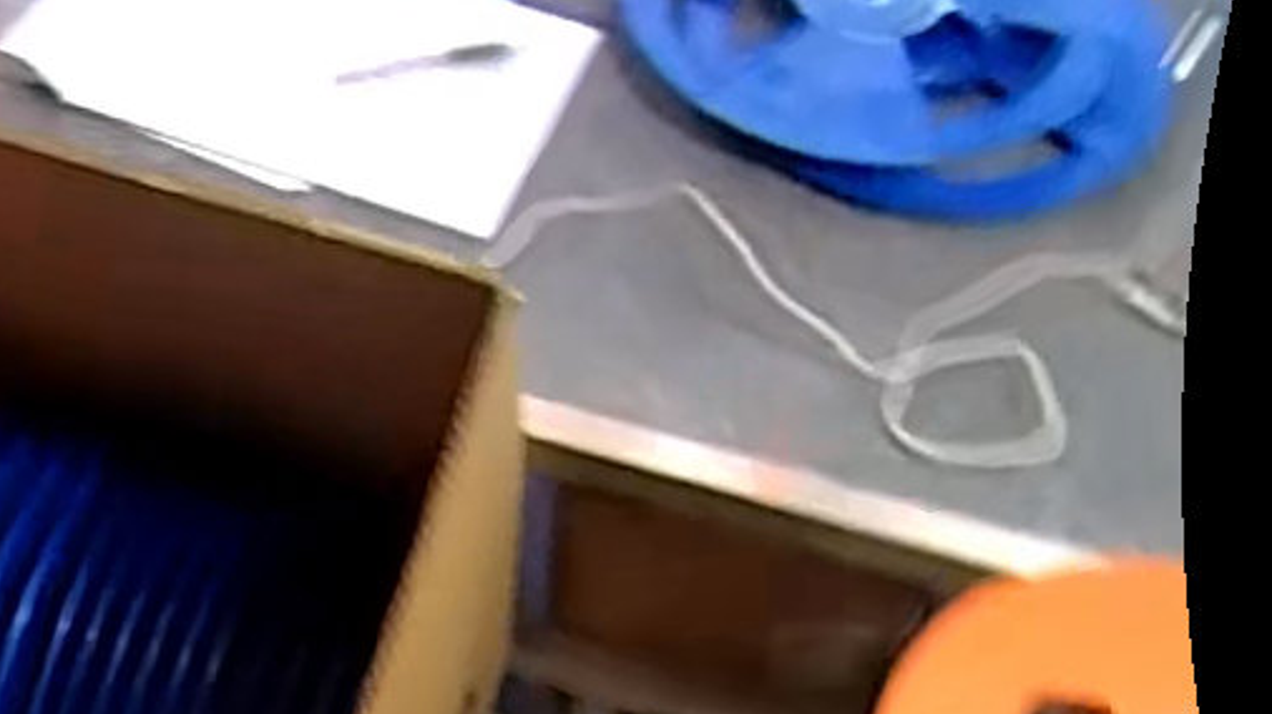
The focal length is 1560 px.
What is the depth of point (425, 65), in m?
1.041
